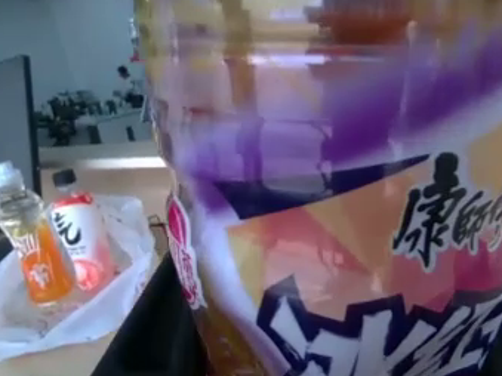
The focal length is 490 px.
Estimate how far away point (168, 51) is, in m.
0.063
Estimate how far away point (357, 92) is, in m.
0.056
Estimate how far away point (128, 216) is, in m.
0.751
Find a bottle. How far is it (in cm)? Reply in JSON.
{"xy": [74, 212], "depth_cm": 65.8}
